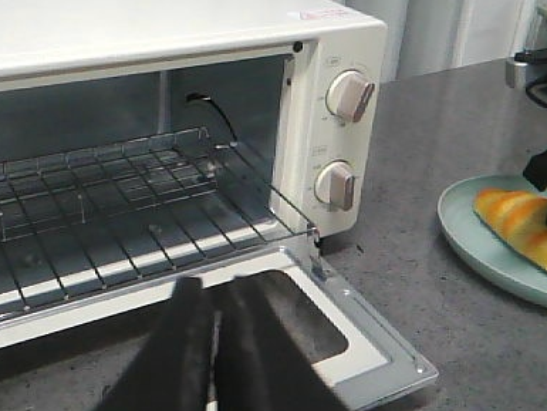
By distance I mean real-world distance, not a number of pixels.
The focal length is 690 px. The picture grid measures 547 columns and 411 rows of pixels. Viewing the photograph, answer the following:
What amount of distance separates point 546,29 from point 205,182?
60.2cm

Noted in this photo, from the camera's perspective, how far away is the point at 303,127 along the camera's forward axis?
0.51m

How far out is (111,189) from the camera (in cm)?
57.7

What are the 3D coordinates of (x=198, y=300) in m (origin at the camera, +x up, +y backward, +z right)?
(-0.014, -0.103, -0.011)

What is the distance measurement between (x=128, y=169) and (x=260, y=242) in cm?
15.7

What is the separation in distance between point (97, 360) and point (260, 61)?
0.25 m

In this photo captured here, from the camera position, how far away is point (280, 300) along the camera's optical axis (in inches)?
20.08

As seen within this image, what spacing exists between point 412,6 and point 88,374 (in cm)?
70.9

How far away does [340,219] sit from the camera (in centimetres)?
57.6

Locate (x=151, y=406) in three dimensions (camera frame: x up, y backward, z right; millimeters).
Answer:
(-20, -73, -13)

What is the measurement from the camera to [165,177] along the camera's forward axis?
608 millimetres

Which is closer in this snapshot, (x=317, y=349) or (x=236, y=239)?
(x=317, y=349)

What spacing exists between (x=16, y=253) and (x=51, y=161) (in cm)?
14.1

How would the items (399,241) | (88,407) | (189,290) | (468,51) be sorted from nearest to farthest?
(189,290)
(88,407)
(399,241)
(468,51)

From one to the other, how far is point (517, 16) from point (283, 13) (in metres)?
0.72

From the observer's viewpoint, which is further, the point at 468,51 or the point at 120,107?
the point at 468,51

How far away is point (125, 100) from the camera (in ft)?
2.02

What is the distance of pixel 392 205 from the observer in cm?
66.3

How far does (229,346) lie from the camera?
0.10 m

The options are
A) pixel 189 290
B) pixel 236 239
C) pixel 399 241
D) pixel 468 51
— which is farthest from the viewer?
pixel 468 51

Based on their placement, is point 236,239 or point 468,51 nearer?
point 236,239

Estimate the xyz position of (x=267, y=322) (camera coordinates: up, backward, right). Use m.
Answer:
(-0.015, -0.094, -0.001)

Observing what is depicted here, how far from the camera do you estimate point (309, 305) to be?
0.50 metres
